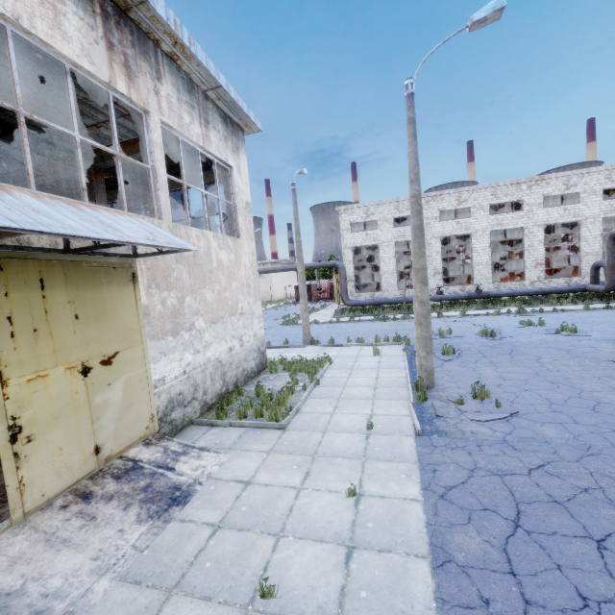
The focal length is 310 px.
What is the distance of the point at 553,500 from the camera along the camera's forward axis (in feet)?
15.0

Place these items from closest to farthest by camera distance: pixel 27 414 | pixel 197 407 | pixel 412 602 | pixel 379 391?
pixel 412 602 → pixel 27 414 → pixel 197 407 → pixel 379 391

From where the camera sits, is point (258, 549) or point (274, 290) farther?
point (274, 290)

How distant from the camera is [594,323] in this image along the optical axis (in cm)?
1636

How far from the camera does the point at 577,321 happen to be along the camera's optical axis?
56.6 ft

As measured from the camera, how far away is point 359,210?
109 ft

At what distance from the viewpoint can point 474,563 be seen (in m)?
3.70

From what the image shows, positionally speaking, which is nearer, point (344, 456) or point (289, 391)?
point (344, 456)

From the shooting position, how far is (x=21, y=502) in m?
4.53

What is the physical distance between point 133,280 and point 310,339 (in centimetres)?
1129

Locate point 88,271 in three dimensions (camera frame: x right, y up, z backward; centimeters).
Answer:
(-409, 67, -575)

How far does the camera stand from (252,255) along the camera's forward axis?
12.6 metres

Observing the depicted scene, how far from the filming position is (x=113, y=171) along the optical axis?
1405 centimetres

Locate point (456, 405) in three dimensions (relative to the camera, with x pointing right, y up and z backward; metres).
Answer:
(3.85, -2.54, -7.92)

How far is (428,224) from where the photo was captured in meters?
31.5

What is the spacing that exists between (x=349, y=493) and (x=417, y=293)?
19.6 ft

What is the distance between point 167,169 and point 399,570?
14.9 meters

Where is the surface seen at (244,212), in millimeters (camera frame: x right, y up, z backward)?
(-2482, 3732, -12125)

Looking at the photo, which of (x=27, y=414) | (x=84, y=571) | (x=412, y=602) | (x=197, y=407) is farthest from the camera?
(x=197, y=407)

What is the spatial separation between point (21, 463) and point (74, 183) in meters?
14.8

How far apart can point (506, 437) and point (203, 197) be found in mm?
10255

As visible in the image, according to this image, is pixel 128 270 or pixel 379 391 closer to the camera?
pixel 128 270

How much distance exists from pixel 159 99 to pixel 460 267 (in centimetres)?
6714
